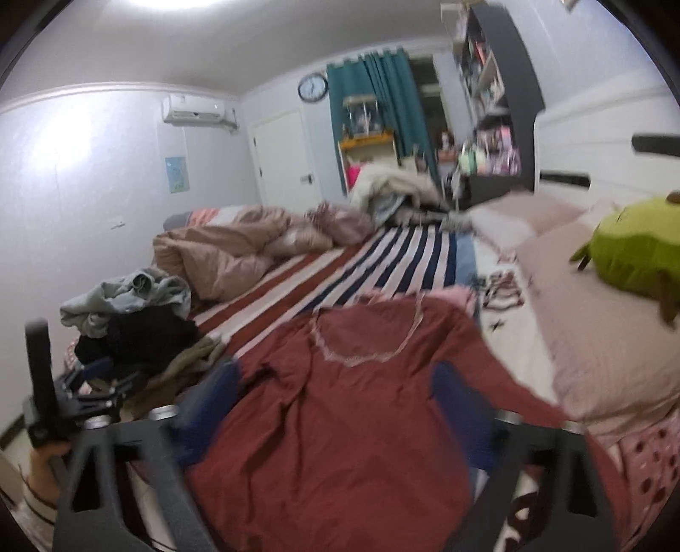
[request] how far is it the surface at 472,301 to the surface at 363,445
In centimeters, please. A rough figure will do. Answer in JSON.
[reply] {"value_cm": 37}
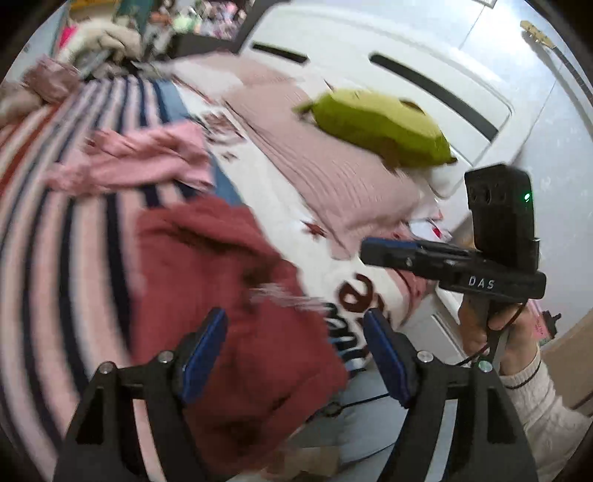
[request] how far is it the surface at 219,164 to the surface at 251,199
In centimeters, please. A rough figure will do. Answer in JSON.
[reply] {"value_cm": 12}
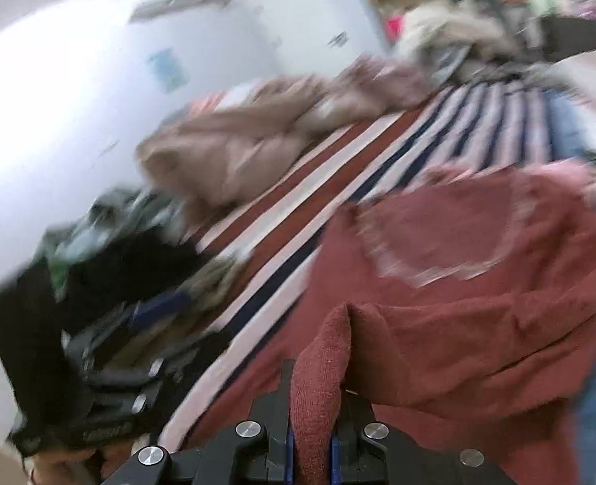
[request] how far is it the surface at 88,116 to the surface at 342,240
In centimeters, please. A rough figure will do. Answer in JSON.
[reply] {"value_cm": 238}
